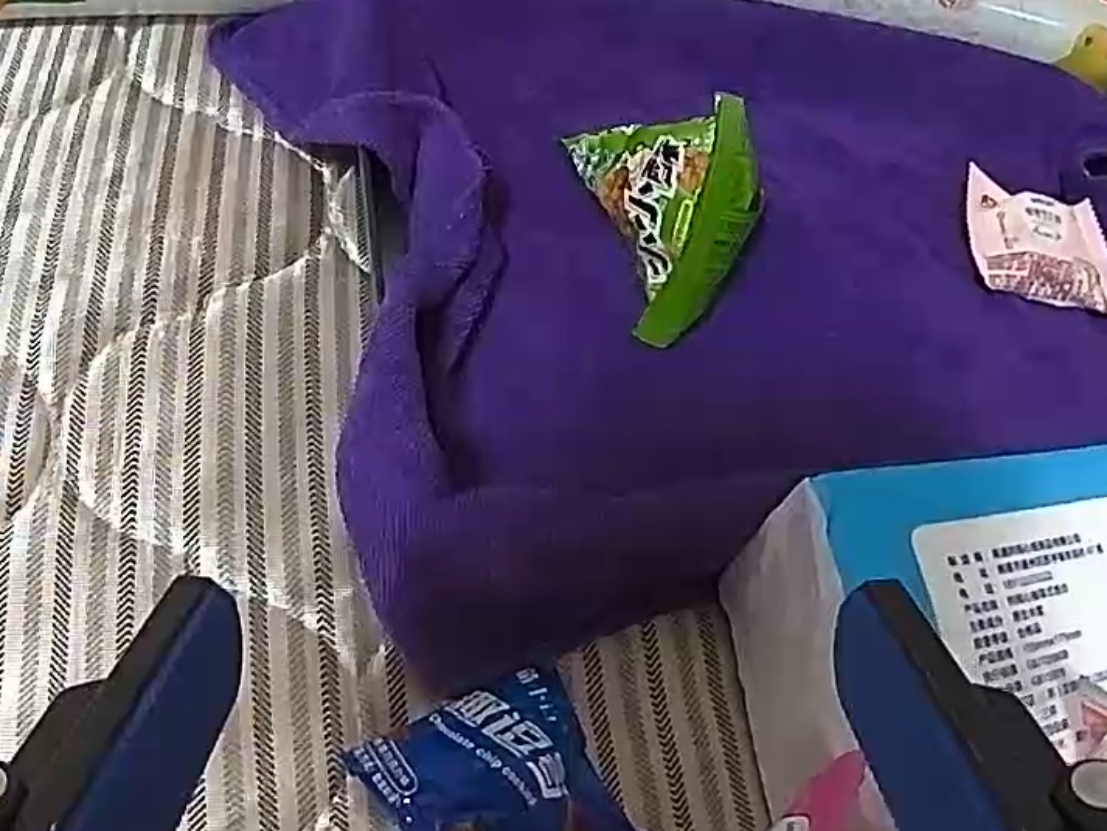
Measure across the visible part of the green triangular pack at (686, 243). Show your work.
Real size ≈ 5.7 cm
Endpoints: (652, 122), (706, 311)
Size in the image = √((706 - 652)² + (311 - 122)²) = 197 px
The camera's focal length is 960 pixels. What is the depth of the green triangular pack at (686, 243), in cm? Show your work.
Distance from the camera = focal length × real size / size in the image = 960 × 5.7 / 197 = 27.8 cm
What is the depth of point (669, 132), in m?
0.268
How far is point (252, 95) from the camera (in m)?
0.297
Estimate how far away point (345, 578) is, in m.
0.220
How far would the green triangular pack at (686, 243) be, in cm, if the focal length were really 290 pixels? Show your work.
Distance from the camera = focal length × real size / size in the image = 290 × 5.7 / 197 = 8.4 cm
